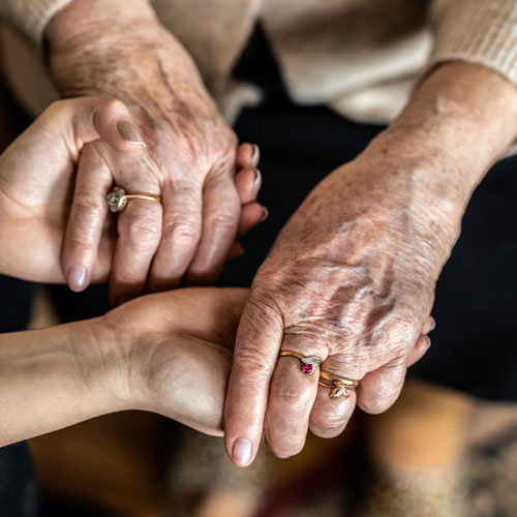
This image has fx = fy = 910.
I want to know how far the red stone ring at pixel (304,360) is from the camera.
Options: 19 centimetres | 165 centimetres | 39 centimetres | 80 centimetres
39 centimetres
